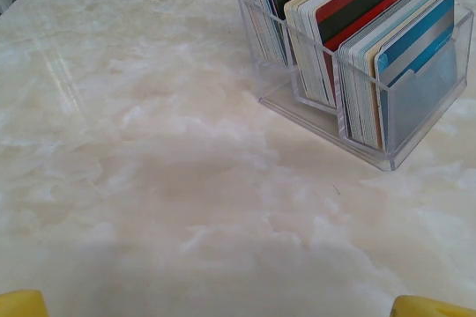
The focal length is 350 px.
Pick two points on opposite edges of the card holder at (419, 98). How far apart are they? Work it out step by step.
Real span ~ 14.0 cm
Edges: (256, 79), (463, 89)
Span in pixels = sqrt((463 - 256)**2 + (89 - 79)**2) = 207 px
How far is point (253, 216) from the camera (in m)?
0.18
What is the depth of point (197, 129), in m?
0.22
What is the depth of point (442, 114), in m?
0.22
